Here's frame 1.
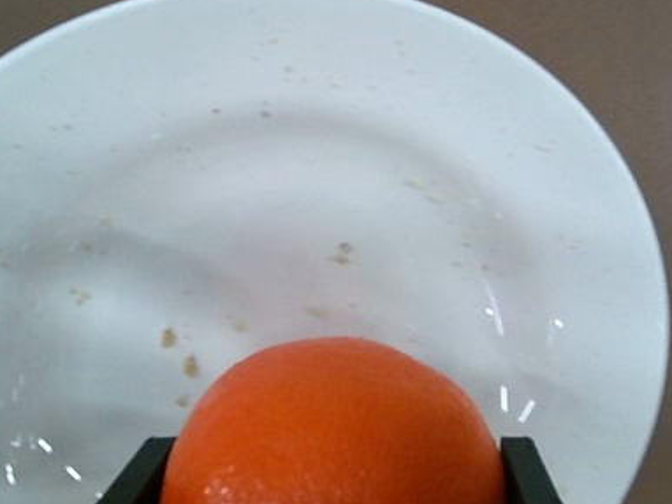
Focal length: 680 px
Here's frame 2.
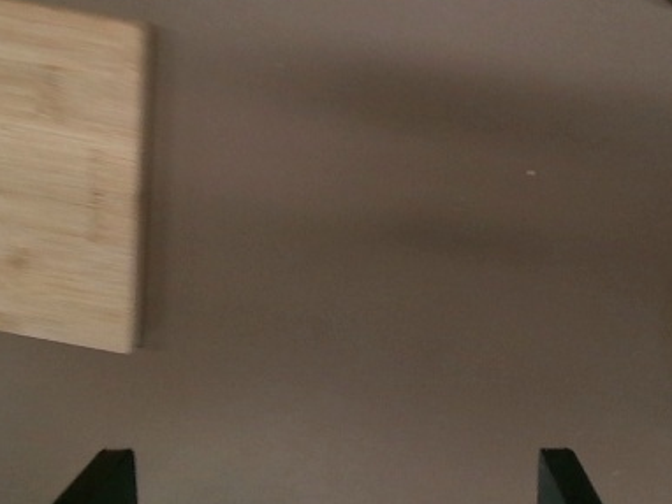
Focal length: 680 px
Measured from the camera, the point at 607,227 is 44.2 centimetres away.
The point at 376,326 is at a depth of 49.4 centimetres.
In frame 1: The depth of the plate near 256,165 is 18.8 centimetres.
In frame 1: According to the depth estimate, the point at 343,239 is 19.9 centimetres from the camera.
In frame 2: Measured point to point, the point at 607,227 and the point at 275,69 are 24.1 centimetres apart.
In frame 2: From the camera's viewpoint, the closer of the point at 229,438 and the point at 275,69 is the point at 275,69.
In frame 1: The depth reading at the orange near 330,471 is 12.2 centimetres.
